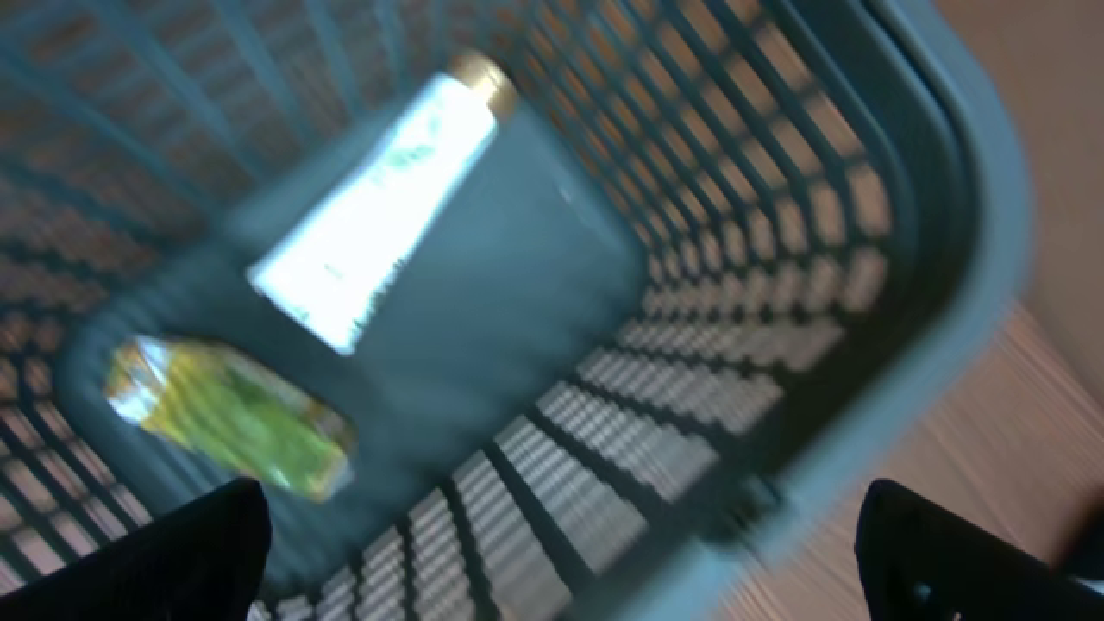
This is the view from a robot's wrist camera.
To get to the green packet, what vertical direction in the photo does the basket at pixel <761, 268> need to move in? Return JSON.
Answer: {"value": "down"}
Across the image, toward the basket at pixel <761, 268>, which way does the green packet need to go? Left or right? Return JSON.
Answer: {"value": "right"}
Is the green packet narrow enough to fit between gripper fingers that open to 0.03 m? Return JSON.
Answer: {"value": false}
